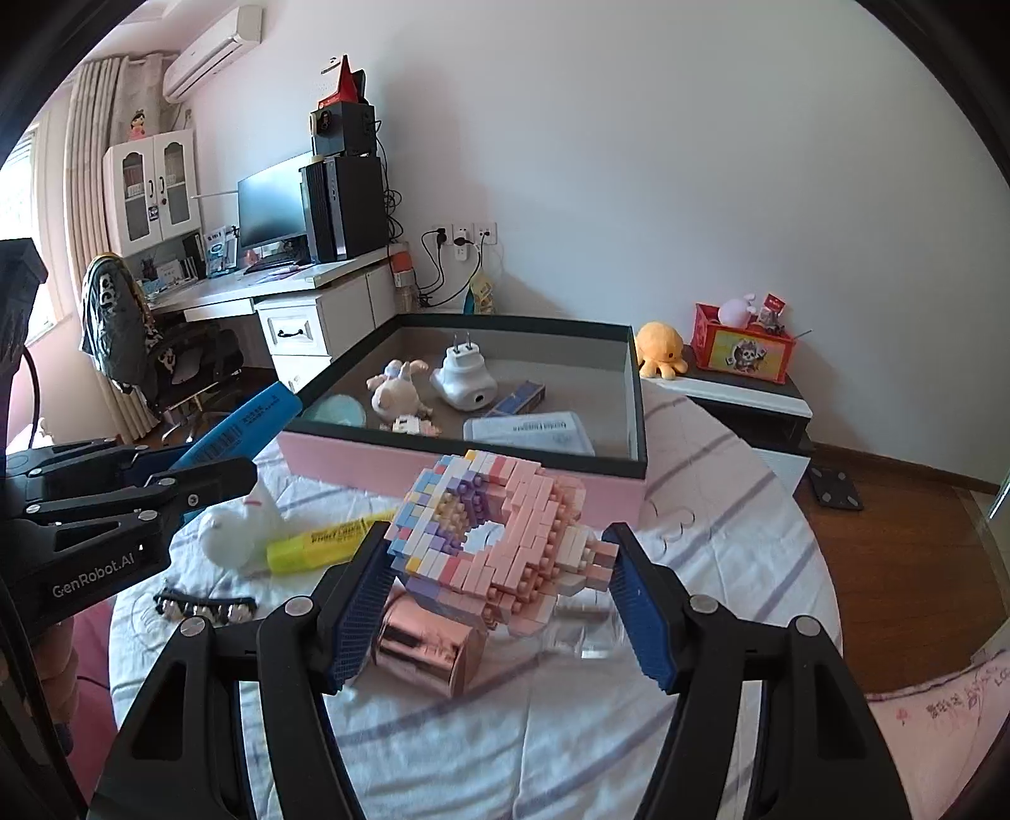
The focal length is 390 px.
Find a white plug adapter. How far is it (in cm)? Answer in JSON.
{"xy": [458, 379], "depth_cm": 34.5}
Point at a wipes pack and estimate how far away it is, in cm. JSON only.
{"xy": [531, 433], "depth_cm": 27.9}
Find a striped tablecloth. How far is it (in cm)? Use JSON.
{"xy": [726, 505], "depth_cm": 24.9}
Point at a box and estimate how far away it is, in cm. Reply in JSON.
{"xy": [421, 443], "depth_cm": 24.6}
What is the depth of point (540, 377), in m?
0.41
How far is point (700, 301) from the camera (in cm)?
118.6
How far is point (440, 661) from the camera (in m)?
0.14
